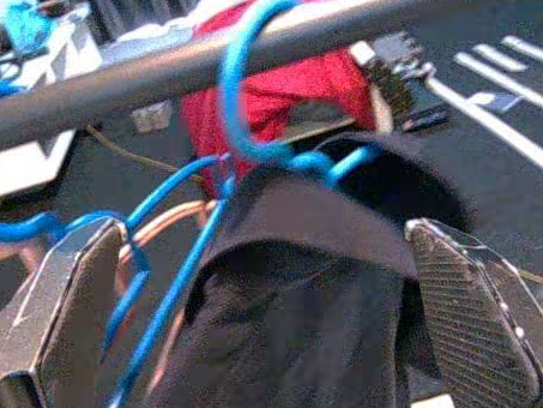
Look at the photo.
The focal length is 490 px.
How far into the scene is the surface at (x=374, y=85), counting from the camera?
39.7 in
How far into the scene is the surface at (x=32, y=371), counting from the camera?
2.6 in
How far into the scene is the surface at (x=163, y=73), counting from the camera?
6.2 in
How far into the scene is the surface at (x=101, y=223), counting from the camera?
3.7 in
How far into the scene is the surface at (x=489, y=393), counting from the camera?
3.2 in
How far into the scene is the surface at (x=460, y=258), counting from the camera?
3.7 in
